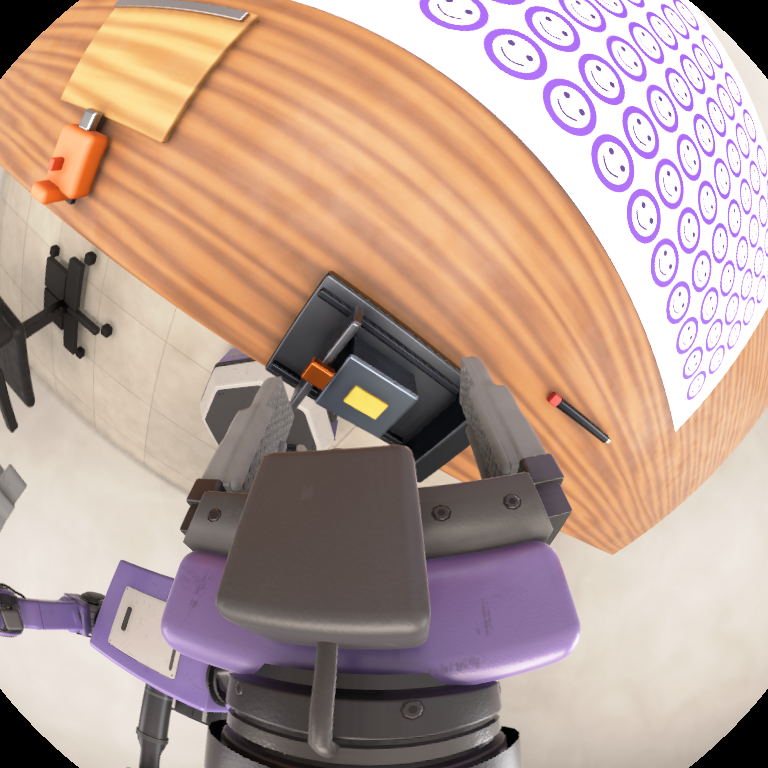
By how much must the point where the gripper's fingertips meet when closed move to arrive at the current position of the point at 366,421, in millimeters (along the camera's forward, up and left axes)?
(61, -25, 7)

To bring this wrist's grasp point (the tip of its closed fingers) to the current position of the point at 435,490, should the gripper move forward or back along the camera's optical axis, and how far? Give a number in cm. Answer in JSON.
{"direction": "back", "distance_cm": 8.8}

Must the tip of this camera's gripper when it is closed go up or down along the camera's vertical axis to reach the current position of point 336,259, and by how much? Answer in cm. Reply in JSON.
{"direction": "up", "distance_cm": 9.3}

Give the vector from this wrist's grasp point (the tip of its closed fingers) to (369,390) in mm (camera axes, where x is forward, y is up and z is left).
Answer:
(46, -2, 4)

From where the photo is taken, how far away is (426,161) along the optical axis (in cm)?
16.1

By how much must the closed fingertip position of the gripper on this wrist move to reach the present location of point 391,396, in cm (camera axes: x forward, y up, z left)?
(4.9, -0.6, -1.2)

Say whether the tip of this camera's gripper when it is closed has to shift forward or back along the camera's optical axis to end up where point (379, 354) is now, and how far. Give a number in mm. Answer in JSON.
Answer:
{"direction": "forward", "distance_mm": 60}

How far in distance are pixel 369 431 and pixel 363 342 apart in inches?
2.67

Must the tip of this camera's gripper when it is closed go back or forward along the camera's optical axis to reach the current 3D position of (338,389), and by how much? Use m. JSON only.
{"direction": "forward", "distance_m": 0.046}

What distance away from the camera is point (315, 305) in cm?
20.5

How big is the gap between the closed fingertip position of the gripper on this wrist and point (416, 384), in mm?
91

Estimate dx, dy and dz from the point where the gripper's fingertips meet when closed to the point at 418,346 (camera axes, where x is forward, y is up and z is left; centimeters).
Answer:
(6.6, 3.1, -3.3)

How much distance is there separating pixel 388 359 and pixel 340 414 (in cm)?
5.5

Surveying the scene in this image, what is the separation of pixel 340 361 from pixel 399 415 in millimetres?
59

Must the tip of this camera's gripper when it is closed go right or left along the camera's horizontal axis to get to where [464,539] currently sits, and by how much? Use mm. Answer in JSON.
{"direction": "right", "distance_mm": 24}

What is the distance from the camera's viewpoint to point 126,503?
3.965ft

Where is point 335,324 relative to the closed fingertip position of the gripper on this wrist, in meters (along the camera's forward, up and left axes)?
(0.055, 0.047, 0.029)

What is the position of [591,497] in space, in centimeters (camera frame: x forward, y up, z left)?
(38.5, -19.0, -34.8)

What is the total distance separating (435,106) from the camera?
13.7 centimetres

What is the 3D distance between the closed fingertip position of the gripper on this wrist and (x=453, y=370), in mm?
101
